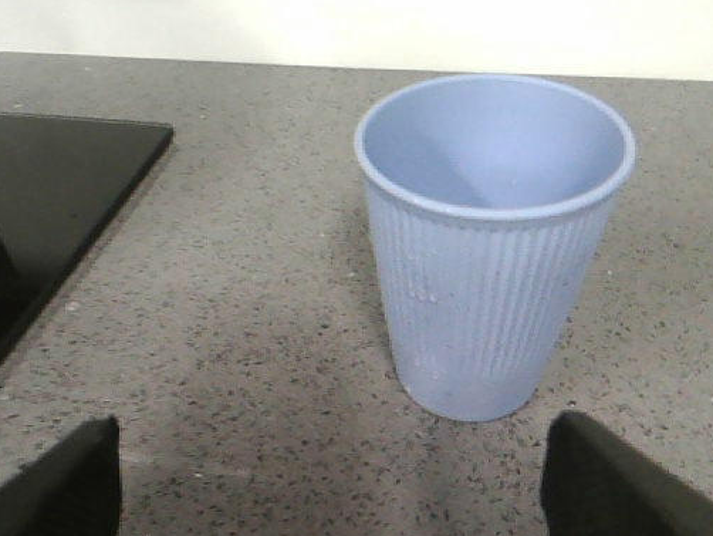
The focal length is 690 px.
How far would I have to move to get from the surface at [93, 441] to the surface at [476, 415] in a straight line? About 180 millimeters.
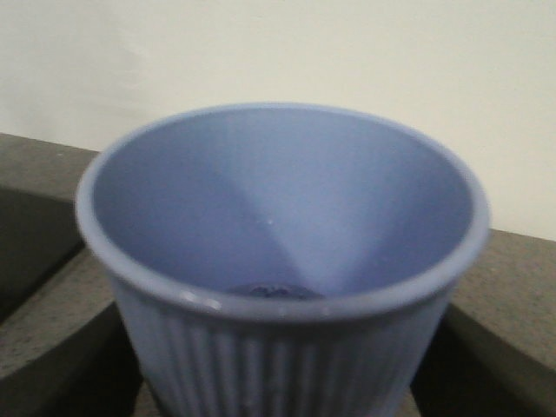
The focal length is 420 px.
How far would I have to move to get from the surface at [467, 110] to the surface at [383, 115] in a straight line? About 70 millimeters.
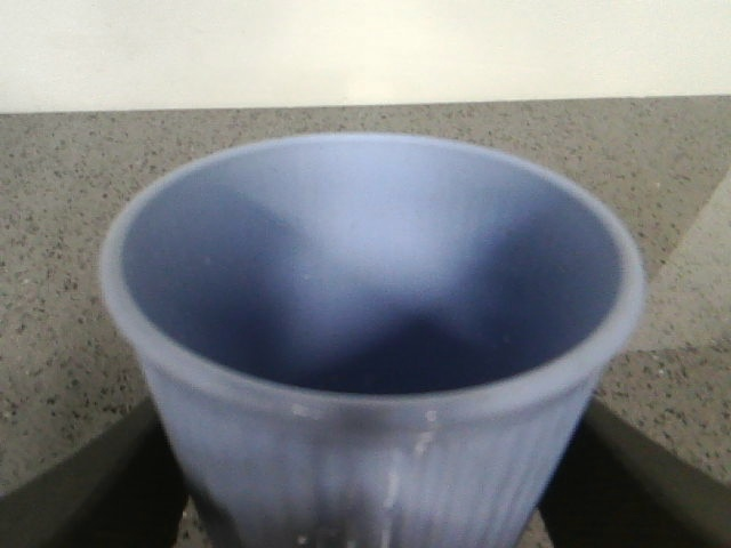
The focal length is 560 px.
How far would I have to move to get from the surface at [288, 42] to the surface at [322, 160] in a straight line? About 205 millimeters.
